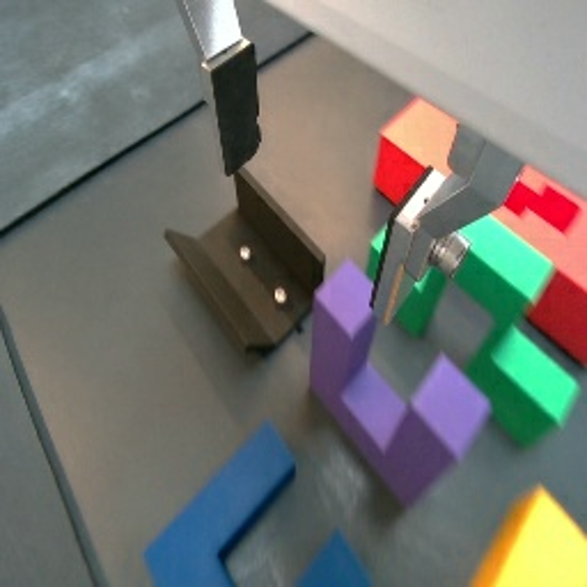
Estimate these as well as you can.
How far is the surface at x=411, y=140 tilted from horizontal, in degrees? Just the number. 1
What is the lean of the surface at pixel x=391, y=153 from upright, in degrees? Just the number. 0
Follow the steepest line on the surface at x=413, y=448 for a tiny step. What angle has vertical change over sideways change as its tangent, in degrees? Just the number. 90
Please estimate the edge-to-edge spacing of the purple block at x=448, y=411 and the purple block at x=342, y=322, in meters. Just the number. 0.04
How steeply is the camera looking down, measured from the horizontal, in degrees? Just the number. 56
